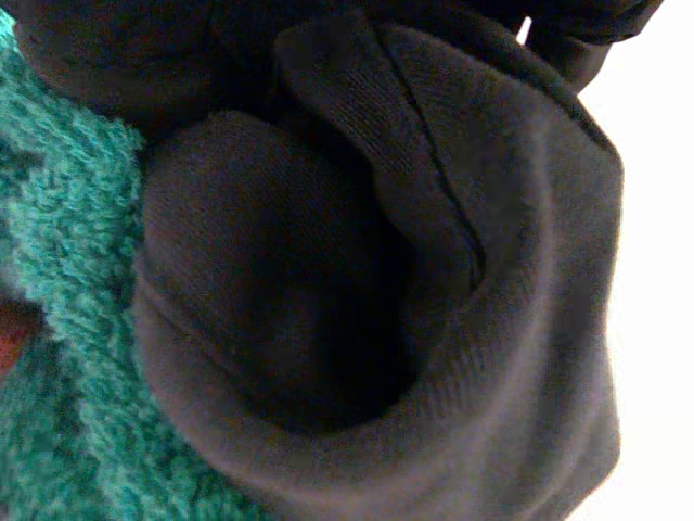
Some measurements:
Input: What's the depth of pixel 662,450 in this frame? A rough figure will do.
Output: 45 centimeters
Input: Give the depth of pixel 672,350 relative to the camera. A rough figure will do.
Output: 47 centimeters
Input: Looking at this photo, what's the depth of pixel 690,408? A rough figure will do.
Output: 45 centimeters
